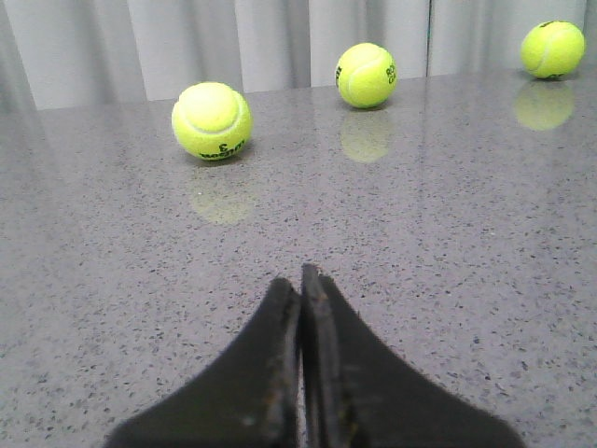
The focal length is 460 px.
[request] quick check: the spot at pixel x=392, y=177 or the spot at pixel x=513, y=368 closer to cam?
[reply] the spot at pixel x=513, y=368
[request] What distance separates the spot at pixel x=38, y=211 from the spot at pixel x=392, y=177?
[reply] 281 millimeters
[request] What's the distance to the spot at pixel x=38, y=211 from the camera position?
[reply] 367 millimeters
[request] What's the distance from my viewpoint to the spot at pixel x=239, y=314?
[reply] 231 millimeters
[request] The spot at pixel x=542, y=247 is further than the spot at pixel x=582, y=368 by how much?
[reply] 73 millimeters
